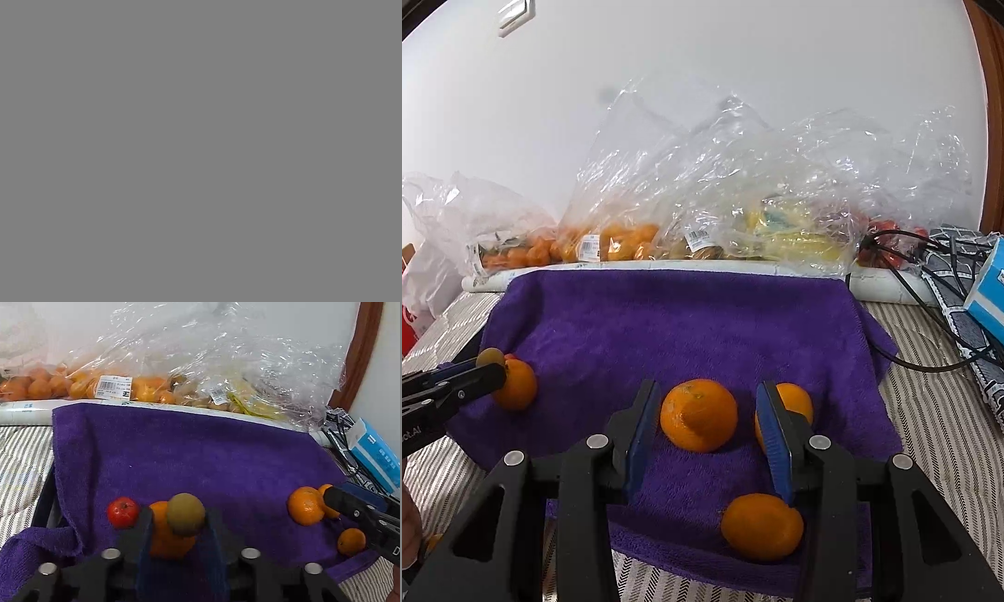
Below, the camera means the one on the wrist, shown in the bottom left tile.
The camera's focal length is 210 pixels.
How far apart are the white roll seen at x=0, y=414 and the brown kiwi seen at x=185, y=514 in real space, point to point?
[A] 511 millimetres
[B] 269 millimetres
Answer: B
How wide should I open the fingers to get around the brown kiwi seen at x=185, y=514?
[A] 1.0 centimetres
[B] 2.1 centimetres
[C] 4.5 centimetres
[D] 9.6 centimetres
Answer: B
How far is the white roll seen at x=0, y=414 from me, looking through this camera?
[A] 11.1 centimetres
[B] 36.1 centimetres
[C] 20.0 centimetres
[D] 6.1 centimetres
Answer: C
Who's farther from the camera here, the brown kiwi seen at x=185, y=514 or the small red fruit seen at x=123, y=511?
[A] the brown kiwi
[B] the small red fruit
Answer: B
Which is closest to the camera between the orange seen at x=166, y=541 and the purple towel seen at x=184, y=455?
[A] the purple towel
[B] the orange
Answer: B
